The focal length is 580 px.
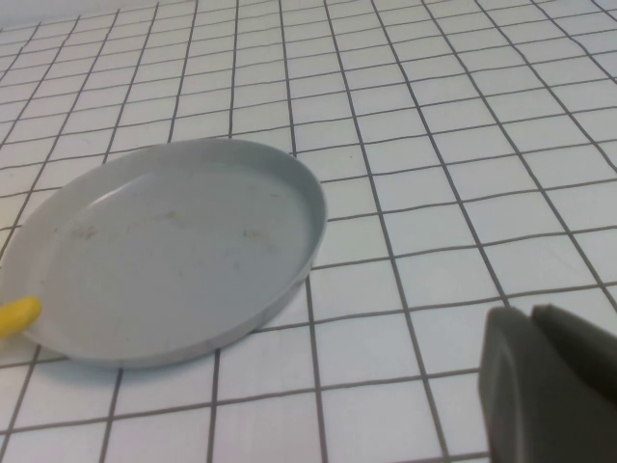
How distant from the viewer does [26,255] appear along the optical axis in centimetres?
35.7

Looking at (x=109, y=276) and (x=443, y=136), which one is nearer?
(x=109, y=276)

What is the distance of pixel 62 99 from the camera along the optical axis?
552 millimetres

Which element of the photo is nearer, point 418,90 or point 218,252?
point 218,252

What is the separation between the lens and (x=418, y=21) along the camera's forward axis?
593 mm

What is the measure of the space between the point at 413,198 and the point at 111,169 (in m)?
0.210

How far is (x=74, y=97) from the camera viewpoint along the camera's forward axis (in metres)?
0.553

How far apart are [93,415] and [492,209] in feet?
0.809

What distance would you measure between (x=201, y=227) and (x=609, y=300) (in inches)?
9.25

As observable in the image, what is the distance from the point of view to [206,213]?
384 mm

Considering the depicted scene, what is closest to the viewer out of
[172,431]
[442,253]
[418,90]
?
[172,431]

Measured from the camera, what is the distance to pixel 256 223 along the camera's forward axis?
1.217 feet

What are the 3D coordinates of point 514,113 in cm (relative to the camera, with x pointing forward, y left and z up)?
(43.6, -15.3, 9.7)

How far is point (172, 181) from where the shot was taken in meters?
0.417

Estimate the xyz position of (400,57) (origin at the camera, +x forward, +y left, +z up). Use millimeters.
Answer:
(535, -85, 170)

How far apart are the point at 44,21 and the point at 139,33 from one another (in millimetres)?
154

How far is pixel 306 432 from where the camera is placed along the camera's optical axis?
25.4 cm

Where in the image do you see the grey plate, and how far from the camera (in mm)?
[174, 241], 367 mm
